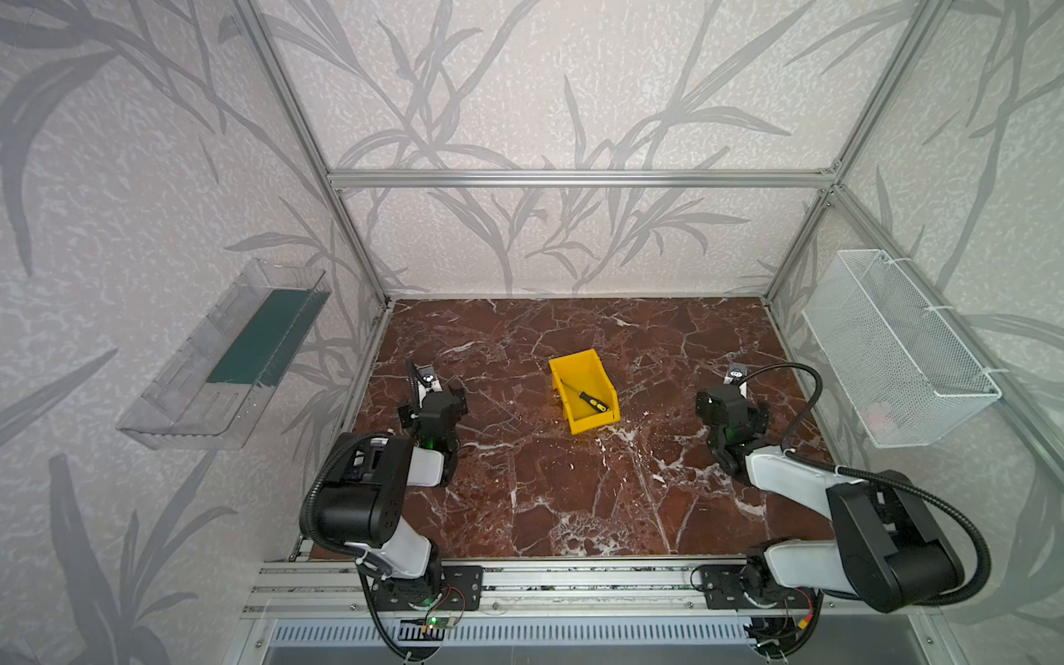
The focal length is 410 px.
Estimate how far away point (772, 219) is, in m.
1.084
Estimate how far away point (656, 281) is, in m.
1.248
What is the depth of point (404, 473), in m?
0.500
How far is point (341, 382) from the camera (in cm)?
105.9
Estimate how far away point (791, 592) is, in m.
0.744
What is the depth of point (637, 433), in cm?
95.6
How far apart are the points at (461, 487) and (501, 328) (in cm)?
45.3
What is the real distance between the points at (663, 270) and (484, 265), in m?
0.531
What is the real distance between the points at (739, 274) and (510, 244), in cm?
68.7
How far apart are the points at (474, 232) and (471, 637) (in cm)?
89.6
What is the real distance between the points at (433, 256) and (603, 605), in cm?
93.8
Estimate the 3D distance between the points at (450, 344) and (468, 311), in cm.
13.0
